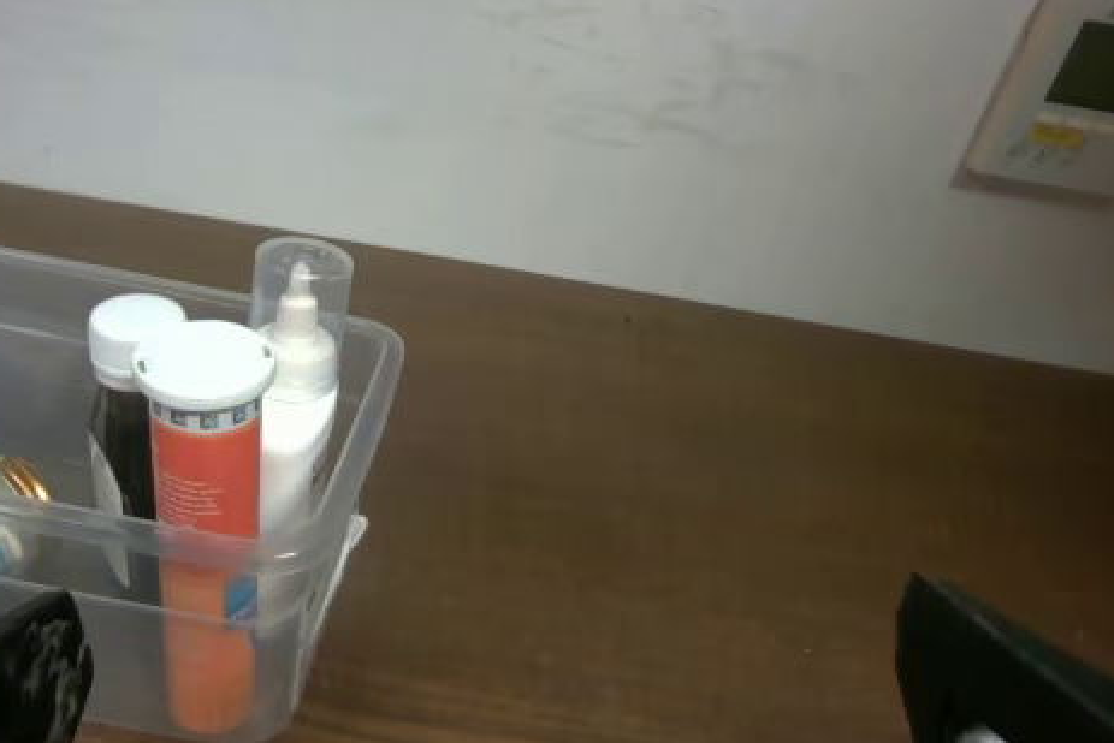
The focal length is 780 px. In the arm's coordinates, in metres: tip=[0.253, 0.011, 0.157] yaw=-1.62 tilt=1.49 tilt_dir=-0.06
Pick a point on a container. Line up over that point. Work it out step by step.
Container: at (359, 438)
Going straight down, the gripper lands: below the image
Error right in the image ≈ -0.021 m
Error up in the image ≈ 0.138 m
Image right, in the arm's axes = (cos(yaw), sin(yaw)) = (cos(-1.62), sin(-1.62)) = (-0.049, -0.999)
Image up, in the arm's axes = (-sin(yaw), cos(yaw)) = (0.999, -0.049)
Move = error right × image right + error up × image up = -0.021 × (-0.049, -0.999) + 0.138 × (0.999, -0.049) = (0.139, 0.014) m
Target = tip + move = (0.253, 0.011) + (0.139, 0.014) = (0.392, 0.025) m
Length of the move = √(0.139² + 0.014²) = 0.140 m
Lined up before the move (within 0.02 m)? 0.140 ≥ 0.02, so no
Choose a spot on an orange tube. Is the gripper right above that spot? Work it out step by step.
Orange tube: at (210, 518)
Going straight down, the gripper lands: below the image
Error right in the image ≈ -0.054 m
Error up in the image ≈ 0.089 m
Image right, in the arm's axes = (cos(yaw), sin(yaw)) = (cos(-1.62), sin(-1.62)) = (-0.049, -0.999)
Image up, in the arm's axes = (-sin(yaw), cos(yaw)) = (0.999, -0.049)
Move = error right × image right + error up × image up = -0.054 × (-0.049, -0.999) + 0.089 × (0.999, -0.049) = (0.092, 0.050) m
Target = tip + move = (0.253, 0.011) + (0.092, 0.050) = (0.345, 0.061) m
Length of the move = √(0.092² + 0.050²) = 0.105 m
Lined up (within 0.02 m)? 0.105 ≥ 0.02, so no
